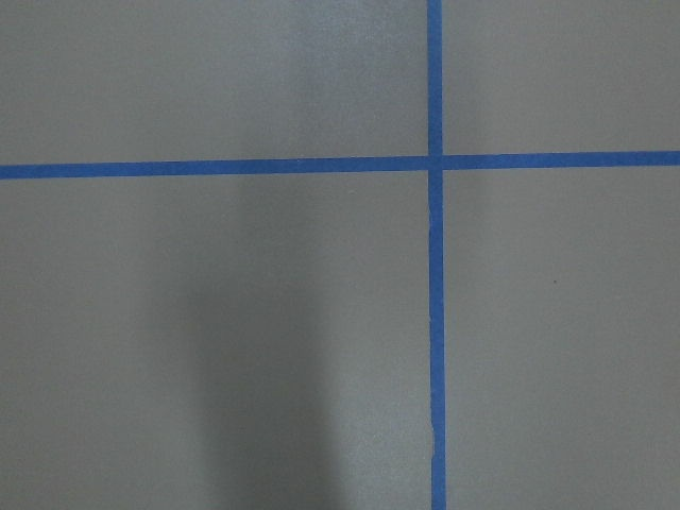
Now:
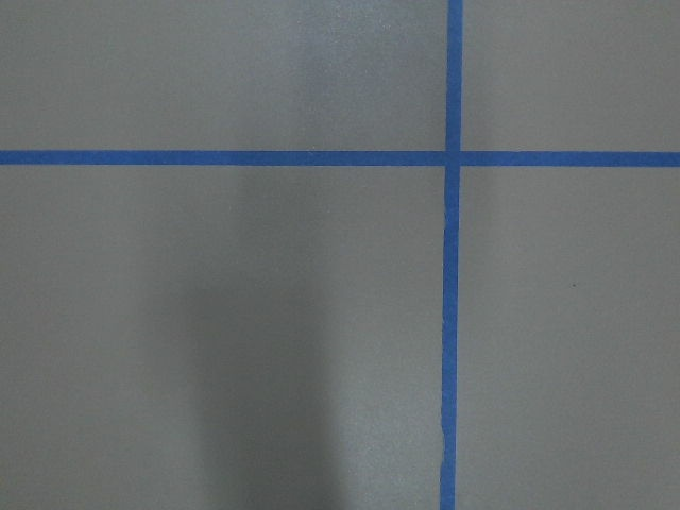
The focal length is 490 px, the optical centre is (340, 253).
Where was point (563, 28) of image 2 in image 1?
[538, 35]
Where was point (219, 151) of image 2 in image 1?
[211, 161]
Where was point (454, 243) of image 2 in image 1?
[439, 244]
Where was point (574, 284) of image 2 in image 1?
[555, 281]
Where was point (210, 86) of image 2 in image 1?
[202, 99]
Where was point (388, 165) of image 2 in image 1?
[374, 170]
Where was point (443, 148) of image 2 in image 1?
[426, 153]
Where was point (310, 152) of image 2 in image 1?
[299, 160]
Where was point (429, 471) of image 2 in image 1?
[421, 464]
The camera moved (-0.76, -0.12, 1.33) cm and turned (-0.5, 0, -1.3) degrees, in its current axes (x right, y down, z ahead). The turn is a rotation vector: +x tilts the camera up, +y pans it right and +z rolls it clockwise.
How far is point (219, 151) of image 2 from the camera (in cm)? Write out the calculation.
Same point in image 1: (211, 161)
Lens distortion: small
Without the rotation = (211, 161) rotated by (0.5, 0, 1.3) degrees = (213, 154)
Parallax in x = 213 - 219 = -6 px, too small to triangulate
Depth ≈ 33.6 cm
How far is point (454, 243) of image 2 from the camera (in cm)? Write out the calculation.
Same point in image 1: (439, 244)
Lens distortion: small
Without the rotation = (439, 244) rotated by (0.5, 0, 1.3) degrees = (439, 242)
Parallax in x = 439 - 454 = -15 px
Pixels from centre = 439 - 340 = 99 px
Depth = (focal length * move right - pixels from centre * move ahead) / parallax = (490 * (-0.76) - 99 * 1.33) / (-15) = (-372.4 - 131.67) / (-15) = -504.07 / (-15) = 33.6 cm
